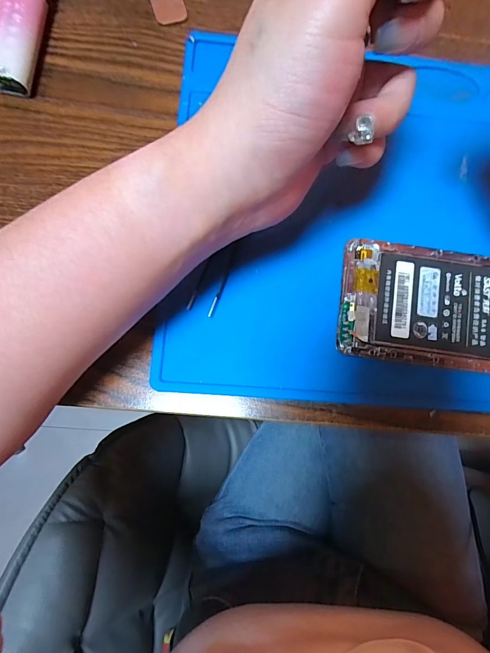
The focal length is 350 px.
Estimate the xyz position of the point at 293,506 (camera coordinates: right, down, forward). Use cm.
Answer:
(5.7, 20.7, 37.6)

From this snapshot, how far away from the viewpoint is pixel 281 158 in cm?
13.1

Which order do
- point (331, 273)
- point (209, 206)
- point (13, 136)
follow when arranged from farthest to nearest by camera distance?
point (13, 136) → point (331, 273) → point (209, 206)

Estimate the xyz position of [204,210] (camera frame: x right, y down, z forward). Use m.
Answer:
(-0.014, -0.042, 0.142)

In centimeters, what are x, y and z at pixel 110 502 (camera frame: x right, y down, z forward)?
(-14.9, 20.3, 39.8)

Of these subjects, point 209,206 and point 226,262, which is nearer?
point 209,206

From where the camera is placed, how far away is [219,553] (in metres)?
0.367

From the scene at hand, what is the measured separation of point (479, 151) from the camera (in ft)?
0.740

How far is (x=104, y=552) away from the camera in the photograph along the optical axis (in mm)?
378

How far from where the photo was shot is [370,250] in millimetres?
207

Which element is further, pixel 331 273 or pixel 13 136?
pixel 13 136

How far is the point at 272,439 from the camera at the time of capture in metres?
0.422

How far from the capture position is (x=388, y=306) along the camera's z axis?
0.199 metres

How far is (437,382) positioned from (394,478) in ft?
0.557

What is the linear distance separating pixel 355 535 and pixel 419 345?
0.256 meters

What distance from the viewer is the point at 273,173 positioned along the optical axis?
5.31 inches

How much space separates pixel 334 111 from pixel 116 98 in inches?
7.01

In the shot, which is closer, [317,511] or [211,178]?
[211,178]

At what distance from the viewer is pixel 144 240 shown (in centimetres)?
14.3

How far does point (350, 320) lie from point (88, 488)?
35.9cm

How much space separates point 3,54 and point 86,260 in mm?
183

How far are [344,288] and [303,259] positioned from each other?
0.101 ft

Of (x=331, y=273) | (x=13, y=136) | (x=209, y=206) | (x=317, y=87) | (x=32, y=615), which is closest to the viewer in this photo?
(x=317, y=87)
